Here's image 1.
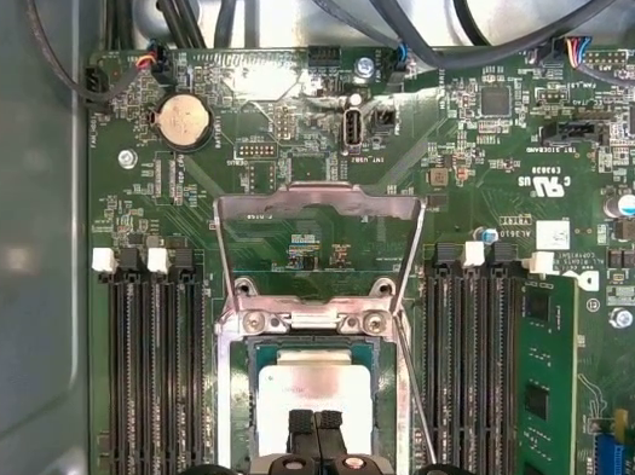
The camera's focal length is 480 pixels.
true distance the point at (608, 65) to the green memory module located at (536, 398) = 0.13 m.
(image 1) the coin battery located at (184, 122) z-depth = 0.18 m.
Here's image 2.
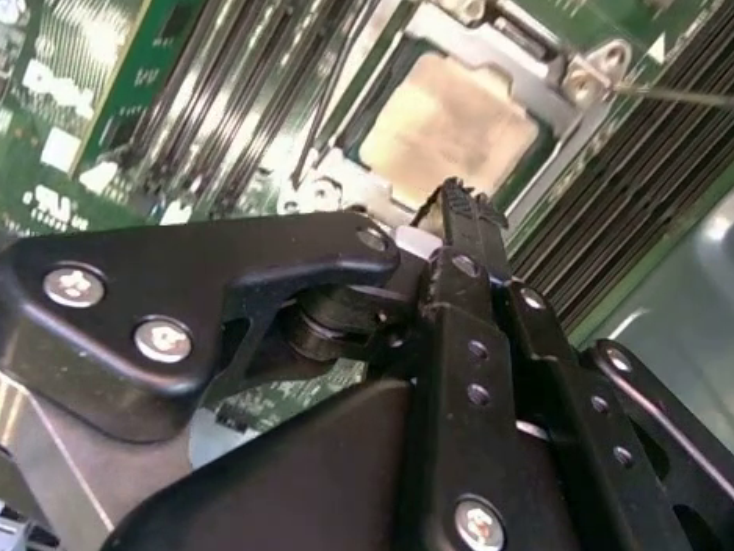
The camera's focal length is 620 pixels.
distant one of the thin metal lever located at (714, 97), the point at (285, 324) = The thin metal lever located at (714, 97).
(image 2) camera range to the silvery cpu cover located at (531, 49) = 0.17 m.
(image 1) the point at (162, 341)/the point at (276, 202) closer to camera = The point at (276, 202).
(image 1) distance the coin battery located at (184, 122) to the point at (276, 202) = 0.07 m.
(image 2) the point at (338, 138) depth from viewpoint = 0.19 m.
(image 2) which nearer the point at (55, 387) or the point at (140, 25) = The point at (55, 387).
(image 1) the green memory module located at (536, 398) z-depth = 0.17 m.
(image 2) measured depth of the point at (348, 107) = 0.18 m.
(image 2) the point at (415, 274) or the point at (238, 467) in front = The point at (238, 467).
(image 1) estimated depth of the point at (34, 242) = 0.15 m.
